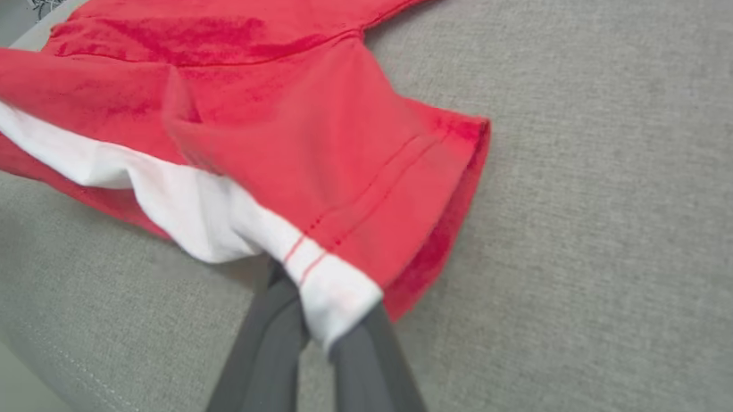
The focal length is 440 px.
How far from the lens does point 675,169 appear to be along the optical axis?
16.7cm

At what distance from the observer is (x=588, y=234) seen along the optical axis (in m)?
0.162

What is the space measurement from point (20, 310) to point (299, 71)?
20.3 cm

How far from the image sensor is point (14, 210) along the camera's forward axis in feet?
0.899

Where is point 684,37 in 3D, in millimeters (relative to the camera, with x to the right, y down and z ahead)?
(140, -75, 202)

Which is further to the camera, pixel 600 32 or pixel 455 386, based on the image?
pixel 600 32

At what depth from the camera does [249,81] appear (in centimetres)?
24.4

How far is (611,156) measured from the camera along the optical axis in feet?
0.578

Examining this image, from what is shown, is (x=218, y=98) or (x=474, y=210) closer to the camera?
(x=474, y=210)

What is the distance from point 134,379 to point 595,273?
183mm

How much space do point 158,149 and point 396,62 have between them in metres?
0.134

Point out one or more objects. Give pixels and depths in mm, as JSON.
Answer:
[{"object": "garment", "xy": [253, 59], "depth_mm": 257}]

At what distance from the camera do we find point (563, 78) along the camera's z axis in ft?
0.670

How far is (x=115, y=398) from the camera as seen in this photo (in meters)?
0.175

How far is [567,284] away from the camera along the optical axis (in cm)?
15.5

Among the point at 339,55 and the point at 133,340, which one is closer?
the point at 133,340

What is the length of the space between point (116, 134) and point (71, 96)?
0.031 m

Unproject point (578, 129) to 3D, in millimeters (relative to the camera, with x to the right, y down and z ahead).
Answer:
(86, -32, 186)
